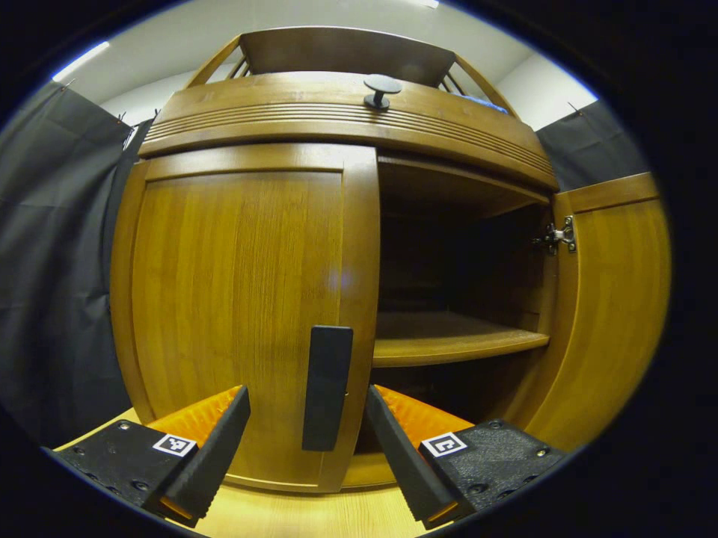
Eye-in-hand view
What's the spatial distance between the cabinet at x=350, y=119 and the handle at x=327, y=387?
roughly 26.9 cm
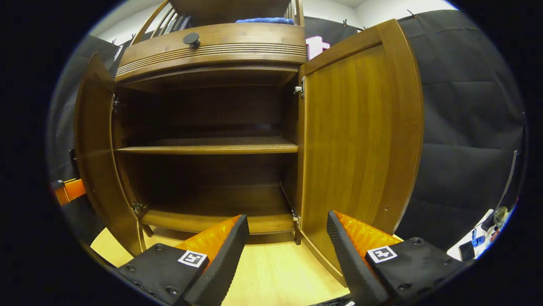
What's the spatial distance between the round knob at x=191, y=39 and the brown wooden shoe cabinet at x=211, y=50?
roughly 6.3 cm
